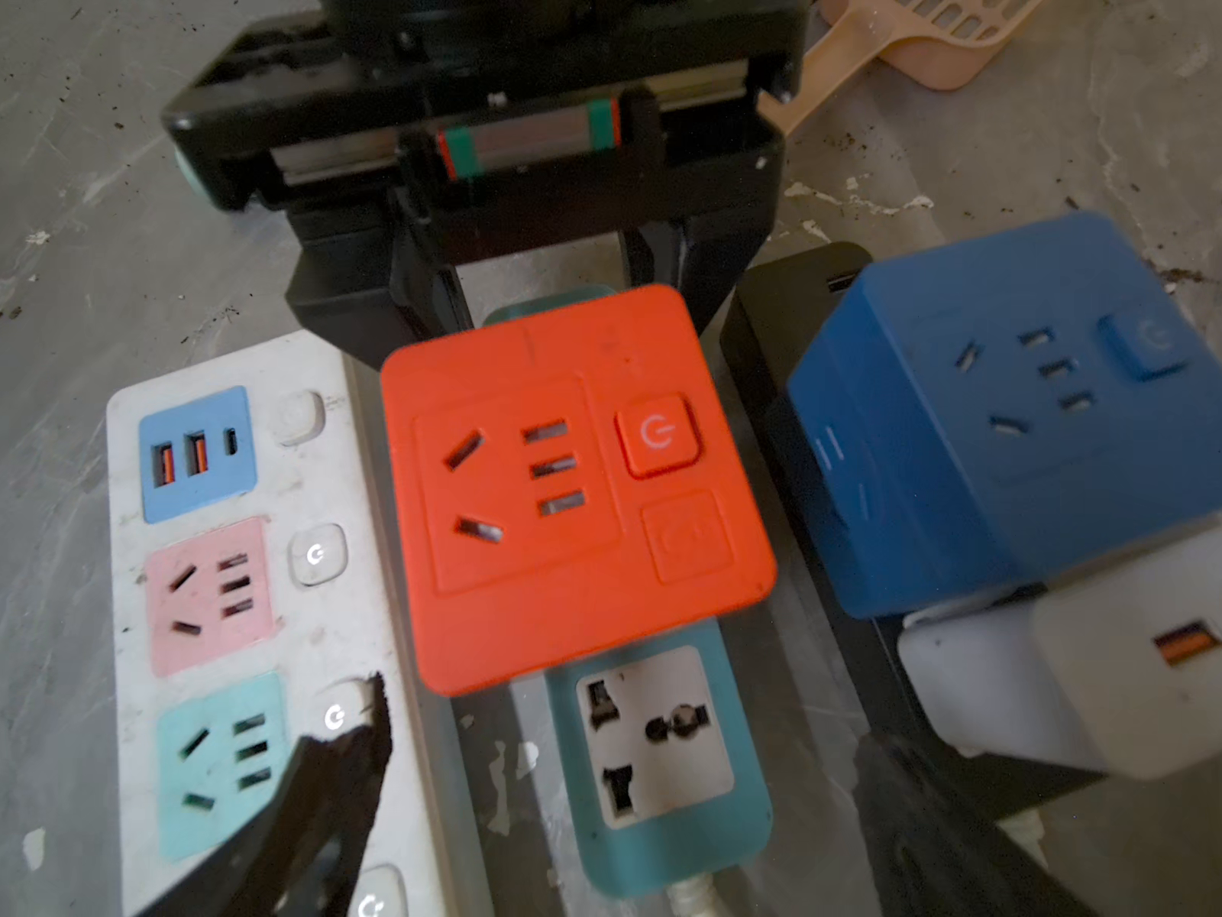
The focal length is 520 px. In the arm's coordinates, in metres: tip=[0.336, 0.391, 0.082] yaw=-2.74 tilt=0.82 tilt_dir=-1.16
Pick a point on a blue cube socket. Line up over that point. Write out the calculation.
Blue cube socket: pixel (1026, 418)
Where the gripper would land: (611, 732)
Offset right in the picture ≈ 0.071 m
Offset up in the picture ≈ 0.051 m
Picture right, in the arm's axes = (cos(yaw), sin(yaw)) = (cos(-2.74), sin(-2.74)) = (-0.920, -0.391)
Picture up, in the arm's axes = (-sin(yaw), cos(yaw)) = (0.391, -0.920)
Move = offset right × picture right + offset up × picture up = 0.071 × (-0.920, -0.391) + 0.051 × (0.391, -0.920) = (-0.045, -0.075) m
New position = tip + move = (0.336, 0.391) + (-0.045, -0.075) = (0.291, 0.316) m
Length of the move = √((-0.045)² + (-0.075)²) = 0.087 m
Already lined up (within 0.02 m)? 0.087 ≥ 0.02, so no
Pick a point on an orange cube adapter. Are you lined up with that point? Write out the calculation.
Orange cube adapter: pixel (577, 513)
Where the gripper would land: (611, 732)
Offset right in the picture ≈ -0.005 m
Offset up in the picture ≈ 0.036 m
Picture right, in the arm's axes = (cos(yaw), sin(yaw)) = (cos(-2.74), sin(-2.74)) = (-0.920, -0.391)
Picture up, in the arm's axes = (-sin(yaw), cos(yaw)) = (0.391, -0.920)
Move = offset right × picture right + offset up × picture up = -0.005 × (-0.920, -0.391) + 0.036 × (0.391, -0.920) = (0.019, -0.031) m
New position = tip + move = (0.336, 0.391) + (0.019, -0.031) = (0.355, 0.360) m
Length of the move = √(0.019² + (-0.031)²) = 0.036 m
Lined up (within 0.02 m)? 0.036 ≥ 0.02, so no
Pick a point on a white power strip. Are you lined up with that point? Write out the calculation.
White power strip: pixel (328, 635)
Where the gripper would land: (611, 732)
Offset right in the picture ≈ -0.077 m
Offset up in the picture ≈ 0.021 m
Picture right, in the arm's axes = (cos(yaw), sin(yaw)) = (cos(-2.74), sin(-2.74)) = (-0.920, -0.391)
Picture up, in the arm's axes = (-sin(yaw), cos(yaw)) = (0.391, -0.920)
Move = offset right × picture right + offset up × picture up = -0.077 × (-0.920, -0.391) + 0.021 × (0.391, -0.920) = (0.079, 0.011) m
New position = tip + move = (0.336, 0.391) + (0.079, 0.011) = (0.415, 0.402) m
Length of the move = √(0.079² + 0.011²) = 0.080 m
Lined up (within 0.02 m)? 0.080 ≥ 0.02, so no
